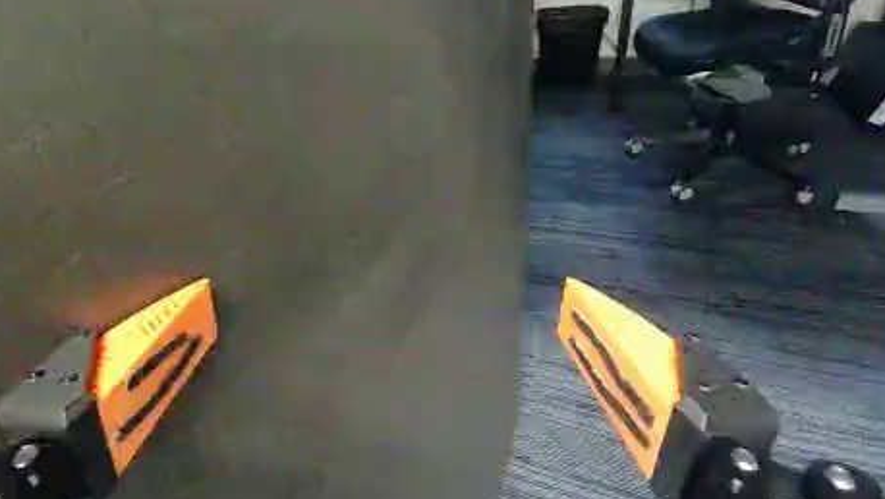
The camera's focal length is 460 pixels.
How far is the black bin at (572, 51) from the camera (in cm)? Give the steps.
Physical size ≈ 43.3 cm
Opposite edges: (571, 85), (574, 5)
Apparent size = √((574 - 571)² + (85 - 5)²) = 80 px
Depth = focal length · physical size / apparent size = 460 · 43.3 / 80 = 249.0 cm
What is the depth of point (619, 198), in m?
1.711
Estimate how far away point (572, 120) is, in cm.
229.2
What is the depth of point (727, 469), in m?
0.101
